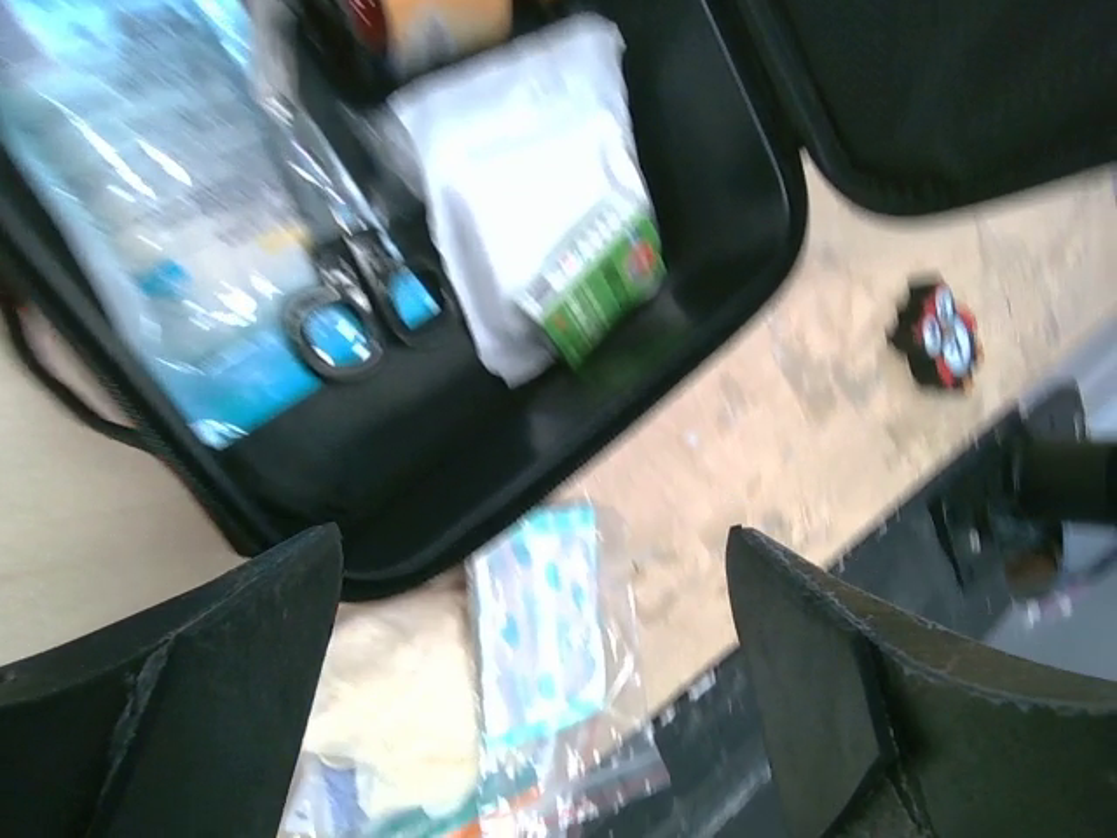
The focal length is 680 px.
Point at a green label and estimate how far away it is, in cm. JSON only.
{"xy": [603, 271], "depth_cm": 25.5}
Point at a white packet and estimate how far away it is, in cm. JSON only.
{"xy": [510, 140], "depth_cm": 23.6}
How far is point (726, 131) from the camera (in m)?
0.245
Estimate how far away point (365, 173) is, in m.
0.231
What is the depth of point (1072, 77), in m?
0.182
